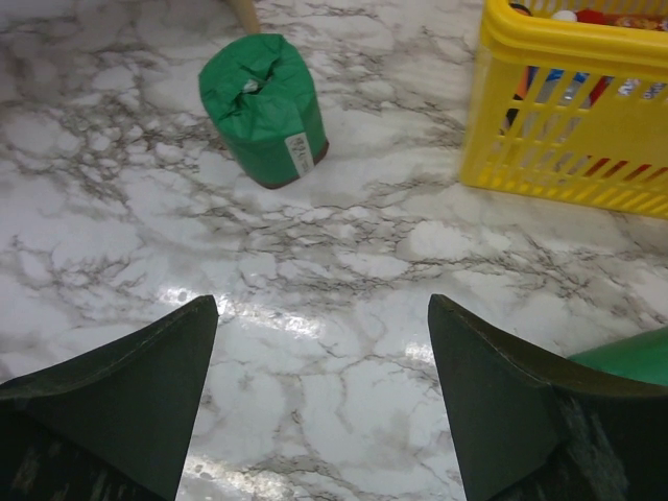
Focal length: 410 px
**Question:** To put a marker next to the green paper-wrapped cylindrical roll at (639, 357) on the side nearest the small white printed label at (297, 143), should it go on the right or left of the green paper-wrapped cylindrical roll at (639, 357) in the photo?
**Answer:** left

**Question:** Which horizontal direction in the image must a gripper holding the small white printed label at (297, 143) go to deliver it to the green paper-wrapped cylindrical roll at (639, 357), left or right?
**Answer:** right

